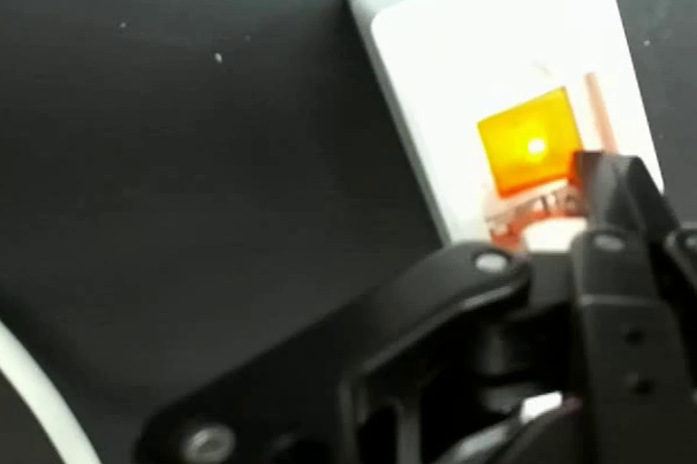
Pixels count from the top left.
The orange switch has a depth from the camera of 18.4 cm.
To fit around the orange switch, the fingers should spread 2.1 cm.
